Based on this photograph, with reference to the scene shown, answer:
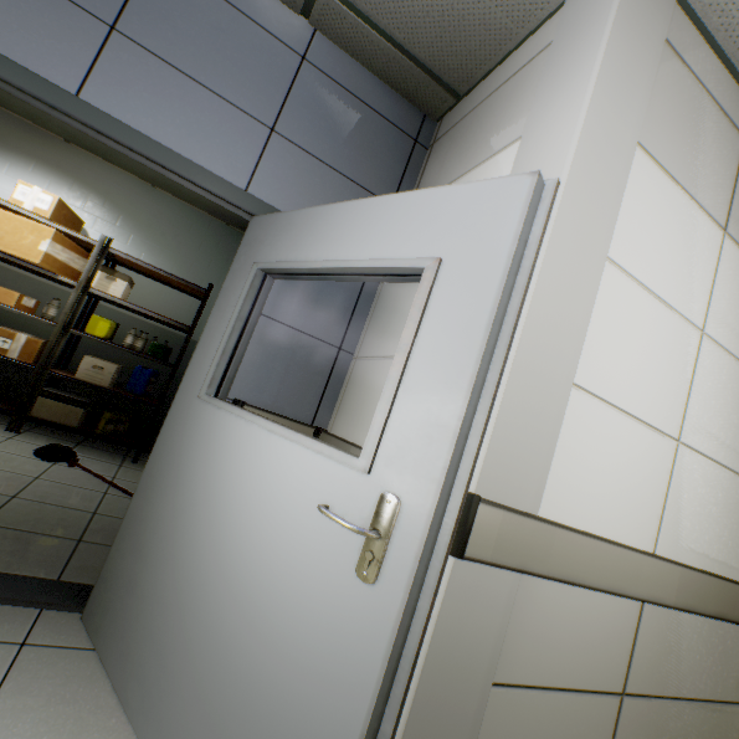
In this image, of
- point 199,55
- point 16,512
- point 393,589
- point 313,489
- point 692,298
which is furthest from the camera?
point 16,512

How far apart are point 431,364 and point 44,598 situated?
2.06 meters

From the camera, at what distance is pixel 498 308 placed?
1.06 meters

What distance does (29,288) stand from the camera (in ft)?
15.1

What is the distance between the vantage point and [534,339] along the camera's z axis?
1286 mm

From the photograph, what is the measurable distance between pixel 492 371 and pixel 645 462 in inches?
39.3

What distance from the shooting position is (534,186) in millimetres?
1109

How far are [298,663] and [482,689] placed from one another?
575 millimetres

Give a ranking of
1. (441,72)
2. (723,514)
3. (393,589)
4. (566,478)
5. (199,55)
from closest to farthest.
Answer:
(393,589) < (566,478) < (723,514) < (199,55) < (441,72)

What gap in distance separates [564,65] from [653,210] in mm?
676

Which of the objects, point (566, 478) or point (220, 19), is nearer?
point (566, 478)

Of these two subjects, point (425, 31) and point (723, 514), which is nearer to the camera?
point (723, 514)

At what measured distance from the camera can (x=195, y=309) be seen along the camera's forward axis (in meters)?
5.43

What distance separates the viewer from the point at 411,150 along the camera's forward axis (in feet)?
8.44

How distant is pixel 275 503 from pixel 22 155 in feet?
19.2

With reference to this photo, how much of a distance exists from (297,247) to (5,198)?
200 inches

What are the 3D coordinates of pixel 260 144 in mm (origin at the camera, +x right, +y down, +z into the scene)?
(-602, -1232, 2145)

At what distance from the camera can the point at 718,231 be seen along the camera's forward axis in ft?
6.01

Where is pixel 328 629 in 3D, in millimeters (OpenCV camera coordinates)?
(-108, 669, 1030)

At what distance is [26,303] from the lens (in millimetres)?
4162

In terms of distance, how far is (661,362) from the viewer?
1.65m

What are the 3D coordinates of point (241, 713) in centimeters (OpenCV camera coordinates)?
(-36, 95, 110)
